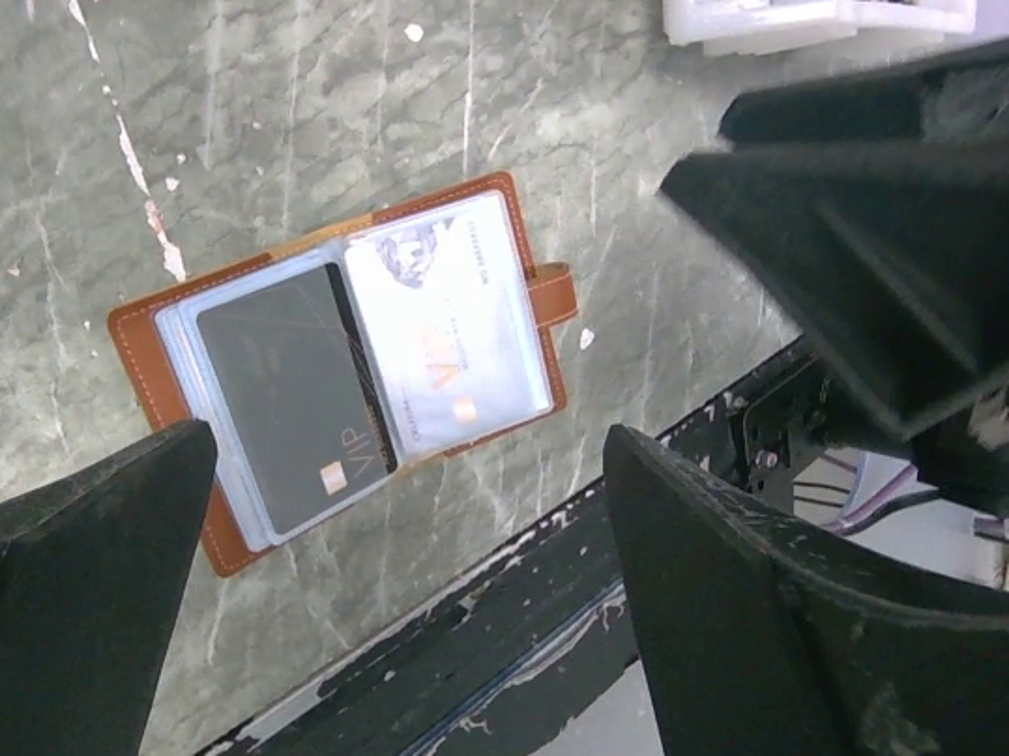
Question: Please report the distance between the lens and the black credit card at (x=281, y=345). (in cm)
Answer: About 25.0 centimeters.

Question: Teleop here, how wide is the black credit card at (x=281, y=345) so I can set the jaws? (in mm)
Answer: Close to 51 millimeters.

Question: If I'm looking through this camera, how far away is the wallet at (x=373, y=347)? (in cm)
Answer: Its depth is about 27.2 centimeters.

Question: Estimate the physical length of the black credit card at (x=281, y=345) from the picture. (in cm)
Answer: It measures roughly 8.3 centimeters.

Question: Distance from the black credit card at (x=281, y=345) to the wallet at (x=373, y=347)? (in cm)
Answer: 3.7 centimeters

